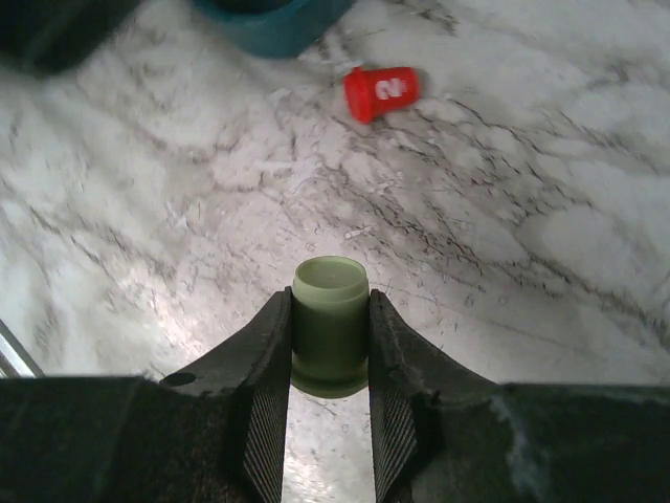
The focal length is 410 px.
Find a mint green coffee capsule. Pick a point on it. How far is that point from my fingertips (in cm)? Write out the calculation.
Where the fingertips would meet: at (321, 303), depth ≈ 14.9 cm
Mint green coffee capsule: at (331, 287), depth ≈ 12.5 cm
Ahead = object depth − fingertip depth = 12.5 − 14.9 = -2.4 cm
Right of the fingertips ≈ 0.4 cm
Down from the fingertips ≈ -0.8 cm
Straight-line distance = √(ahead² + right² + down²) = √((-2.4)² + 0.4² + (-0.8)²) = 2.6 cm
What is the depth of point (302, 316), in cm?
12.8
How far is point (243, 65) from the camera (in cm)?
30.0
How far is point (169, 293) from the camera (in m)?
0.29
